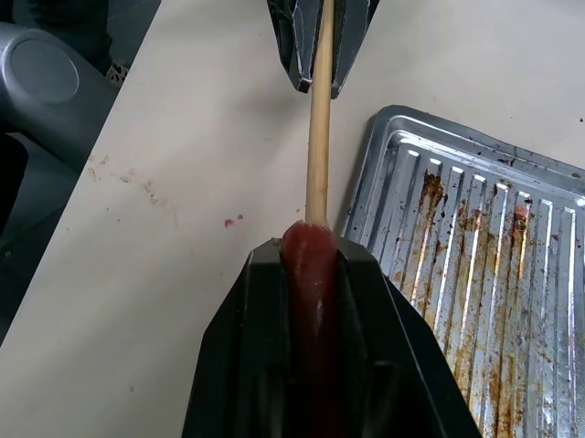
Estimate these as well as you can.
the point at x=220, y=245 depth value - 6.4 inches
the point at x=359, y=219 z distance from camera - 6.7 inches
camera range to the point at x=455, y=55 - 8.7 inches
